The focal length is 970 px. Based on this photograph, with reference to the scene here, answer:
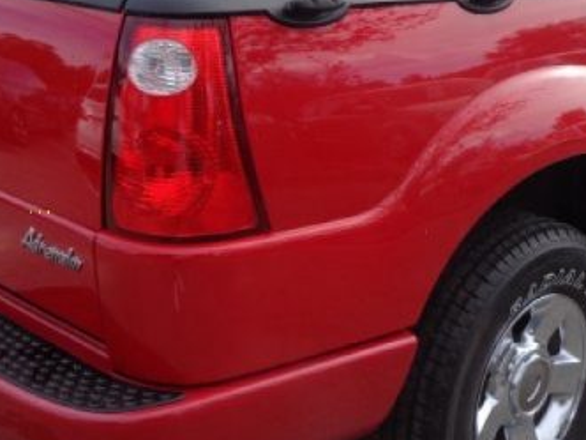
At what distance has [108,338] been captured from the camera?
1.90m

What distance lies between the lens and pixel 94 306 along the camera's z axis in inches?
74.8

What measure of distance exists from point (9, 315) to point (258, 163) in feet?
2.42

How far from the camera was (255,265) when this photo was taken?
1.82m

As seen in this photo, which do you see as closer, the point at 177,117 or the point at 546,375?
the point at 177,117

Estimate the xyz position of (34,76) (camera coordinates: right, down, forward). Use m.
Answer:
(-0.50, -0.28, 1.92)

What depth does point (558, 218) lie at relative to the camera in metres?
2.76

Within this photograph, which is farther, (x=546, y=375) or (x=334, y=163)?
(x=546, y=375)

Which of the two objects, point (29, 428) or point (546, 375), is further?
point (546, 375)

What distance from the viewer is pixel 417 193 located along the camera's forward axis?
2007 mm

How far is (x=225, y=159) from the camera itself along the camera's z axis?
1760mm

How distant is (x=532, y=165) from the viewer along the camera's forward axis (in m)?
2.22

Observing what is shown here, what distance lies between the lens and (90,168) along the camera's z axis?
1831 millimetres

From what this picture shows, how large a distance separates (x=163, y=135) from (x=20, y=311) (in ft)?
2.04

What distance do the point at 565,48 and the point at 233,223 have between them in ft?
3.31

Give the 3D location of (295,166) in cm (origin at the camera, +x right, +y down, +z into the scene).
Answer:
(1, -10, 182)

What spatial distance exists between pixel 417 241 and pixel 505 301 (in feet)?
1.20

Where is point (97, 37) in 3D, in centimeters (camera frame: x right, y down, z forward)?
(-35, -33, 178)

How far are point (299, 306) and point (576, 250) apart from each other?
88 cm

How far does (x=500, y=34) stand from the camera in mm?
2133

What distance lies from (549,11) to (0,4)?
1.23 metres
